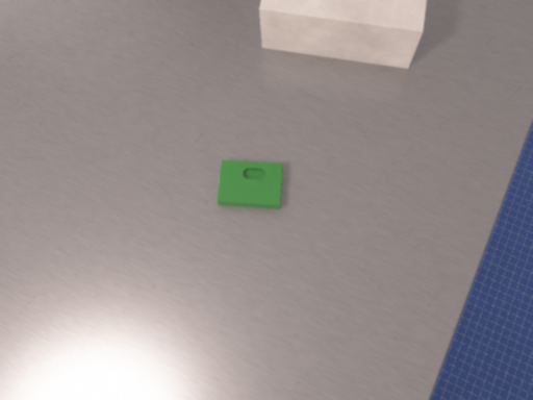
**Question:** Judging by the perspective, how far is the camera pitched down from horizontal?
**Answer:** 72°

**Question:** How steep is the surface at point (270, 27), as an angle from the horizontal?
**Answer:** 90°

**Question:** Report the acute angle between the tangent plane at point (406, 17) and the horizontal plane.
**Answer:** 0°

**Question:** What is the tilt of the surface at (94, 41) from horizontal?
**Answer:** 0°

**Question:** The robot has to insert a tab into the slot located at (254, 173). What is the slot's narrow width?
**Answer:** 1.2 cm

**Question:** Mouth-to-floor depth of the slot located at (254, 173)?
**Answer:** 0.5 cm

